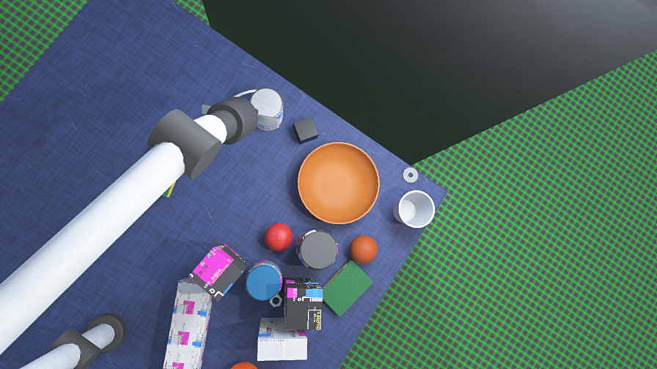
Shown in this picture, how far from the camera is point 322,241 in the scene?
35.55 inches

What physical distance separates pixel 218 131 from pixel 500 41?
573mm

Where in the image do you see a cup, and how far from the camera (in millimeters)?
[414,209], 1060 millimeters

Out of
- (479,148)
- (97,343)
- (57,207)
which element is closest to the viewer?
(97,343)

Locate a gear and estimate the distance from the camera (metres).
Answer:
(406,175), 1.063 metres

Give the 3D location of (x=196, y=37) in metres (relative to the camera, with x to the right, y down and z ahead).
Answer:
(-0.321, -0.358, 1.041)

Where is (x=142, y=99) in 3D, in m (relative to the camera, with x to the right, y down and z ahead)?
(-0.440, -0.202, 1.010)

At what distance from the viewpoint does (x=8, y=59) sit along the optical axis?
6.074ft

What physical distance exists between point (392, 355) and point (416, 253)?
0.468m

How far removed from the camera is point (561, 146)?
7.006 ft

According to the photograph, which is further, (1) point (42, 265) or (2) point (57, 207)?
(2) point (57, 207)

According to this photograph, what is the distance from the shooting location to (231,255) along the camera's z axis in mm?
903

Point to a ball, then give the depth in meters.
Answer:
(363,249), 0.971 meters

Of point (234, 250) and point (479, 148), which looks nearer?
point (234, 250)

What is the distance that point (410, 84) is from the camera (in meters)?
1.177

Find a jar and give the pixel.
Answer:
[263, 280]

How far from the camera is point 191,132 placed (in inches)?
20.19

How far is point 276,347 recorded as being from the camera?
79.5 centimetres

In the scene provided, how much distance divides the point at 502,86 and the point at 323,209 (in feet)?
1.600

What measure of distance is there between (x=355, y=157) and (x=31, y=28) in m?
1.727

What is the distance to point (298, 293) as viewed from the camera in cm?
82.4
